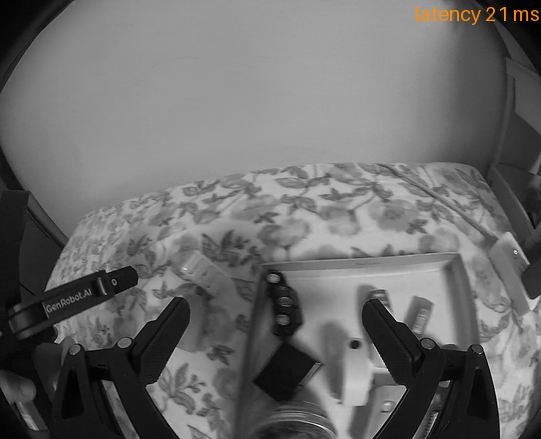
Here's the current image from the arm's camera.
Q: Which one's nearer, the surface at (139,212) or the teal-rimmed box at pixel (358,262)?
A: teal-rimmed box at pixel (358,262)
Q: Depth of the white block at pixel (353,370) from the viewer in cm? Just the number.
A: 12
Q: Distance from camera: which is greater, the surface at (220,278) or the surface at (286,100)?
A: surface at (286,100)
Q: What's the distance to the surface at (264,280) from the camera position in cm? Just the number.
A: 22
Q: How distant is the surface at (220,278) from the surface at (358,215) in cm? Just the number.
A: 20
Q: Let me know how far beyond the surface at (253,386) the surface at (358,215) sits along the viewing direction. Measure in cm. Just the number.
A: 10
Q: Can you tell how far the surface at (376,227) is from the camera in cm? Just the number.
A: 25
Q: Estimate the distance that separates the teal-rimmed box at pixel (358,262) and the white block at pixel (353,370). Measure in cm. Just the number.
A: 11
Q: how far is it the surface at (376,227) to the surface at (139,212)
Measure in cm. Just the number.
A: 50
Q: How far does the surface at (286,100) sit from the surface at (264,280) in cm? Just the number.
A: 29
